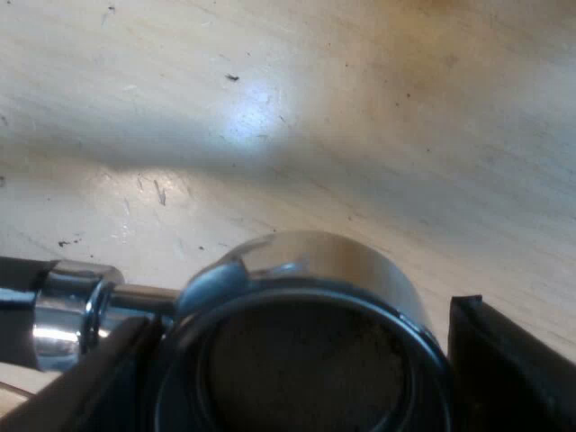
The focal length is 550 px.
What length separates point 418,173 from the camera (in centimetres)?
22.4

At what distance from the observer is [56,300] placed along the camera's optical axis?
4.62 inches

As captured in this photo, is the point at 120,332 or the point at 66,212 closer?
the point at 120,332

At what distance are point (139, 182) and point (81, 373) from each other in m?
0.158

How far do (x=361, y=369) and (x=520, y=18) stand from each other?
15.6 centimetres

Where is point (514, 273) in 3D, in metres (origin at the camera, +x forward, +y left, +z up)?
(0.234, -0.092, -0.020)

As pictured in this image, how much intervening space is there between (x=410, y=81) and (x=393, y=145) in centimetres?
2.5

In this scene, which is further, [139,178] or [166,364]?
[139,178]

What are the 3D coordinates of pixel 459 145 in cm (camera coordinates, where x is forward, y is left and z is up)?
(22.1, -6.5, 3.2)

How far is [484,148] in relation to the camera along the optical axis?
8.69 inches

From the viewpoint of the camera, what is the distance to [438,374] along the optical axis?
0.104 meters

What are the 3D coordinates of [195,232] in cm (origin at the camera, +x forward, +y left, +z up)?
(23.6, 4.3, -0.3)

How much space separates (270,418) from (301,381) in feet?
0.037

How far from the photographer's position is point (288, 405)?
0.124 metres

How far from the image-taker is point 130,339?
93 millimetres

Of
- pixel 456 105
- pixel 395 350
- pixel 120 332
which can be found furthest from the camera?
pixel 456 105

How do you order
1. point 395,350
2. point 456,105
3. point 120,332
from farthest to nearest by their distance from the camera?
1. point 456,105
2. point 395,350
3. point 120,332

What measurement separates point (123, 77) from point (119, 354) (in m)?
0.160

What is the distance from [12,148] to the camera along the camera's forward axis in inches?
9.09

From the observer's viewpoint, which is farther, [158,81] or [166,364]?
[158,81]

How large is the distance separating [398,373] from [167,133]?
5.76 inches

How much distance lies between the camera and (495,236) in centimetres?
23.0

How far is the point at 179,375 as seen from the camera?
10.8cm
